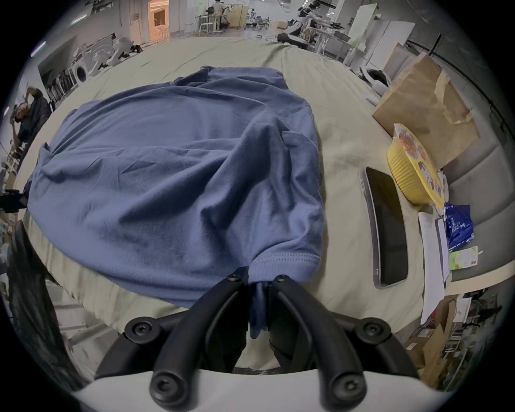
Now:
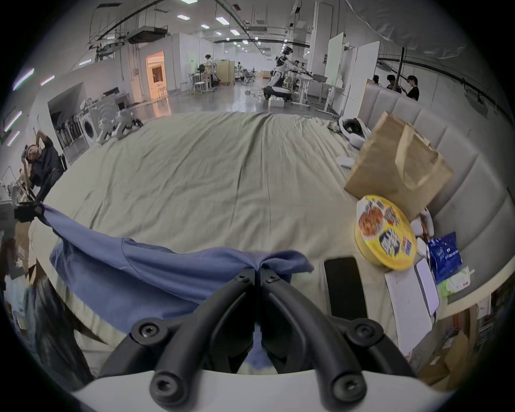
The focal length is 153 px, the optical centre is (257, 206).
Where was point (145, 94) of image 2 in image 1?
[144, 37]
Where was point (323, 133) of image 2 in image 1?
[345, 71]
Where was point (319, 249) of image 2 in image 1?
[357, 156]
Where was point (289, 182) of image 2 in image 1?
[315, 89]
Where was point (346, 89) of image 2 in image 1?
[368, 55]
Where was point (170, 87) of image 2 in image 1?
[173, 29]
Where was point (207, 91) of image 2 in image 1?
[214, 33]
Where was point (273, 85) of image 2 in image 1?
[290, 33]
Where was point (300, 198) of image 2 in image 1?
[329, 104]
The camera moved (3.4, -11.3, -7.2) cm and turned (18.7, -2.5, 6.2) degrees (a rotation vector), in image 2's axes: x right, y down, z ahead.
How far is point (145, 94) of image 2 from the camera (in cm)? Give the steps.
In image 1: (144, 37)
Lens distortion: too large to triangulate
Estimated depth ≈ 433.7 cm
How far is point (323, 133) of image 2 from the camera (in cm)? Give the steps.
In image 1: (345, 71)
Lens distortion: too large to triangulate
Estimated depth ≈ 66.8 cm
